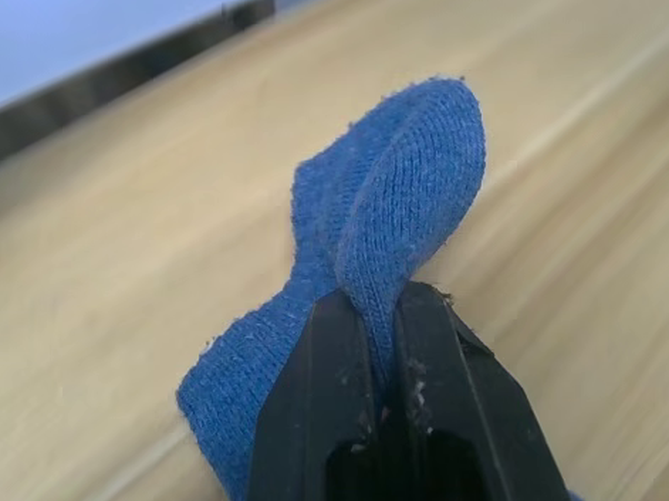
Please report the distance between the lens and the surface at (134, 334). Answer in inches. 5.5 in.
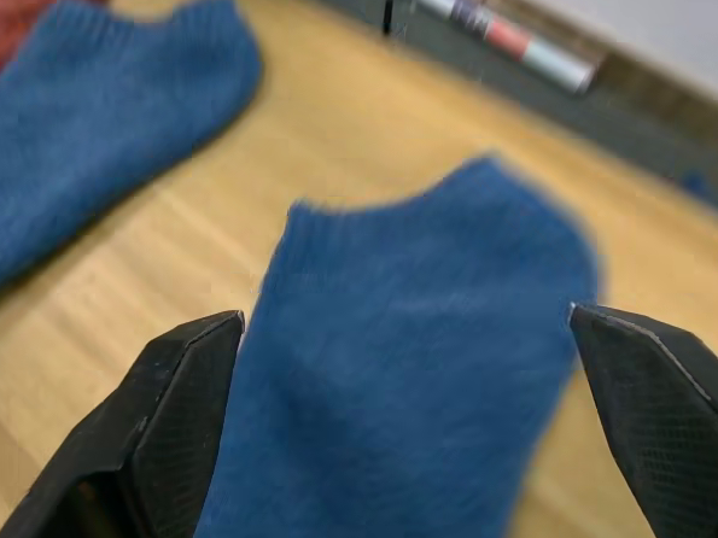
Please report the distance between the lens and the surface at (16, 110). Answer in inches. 7.0 in.
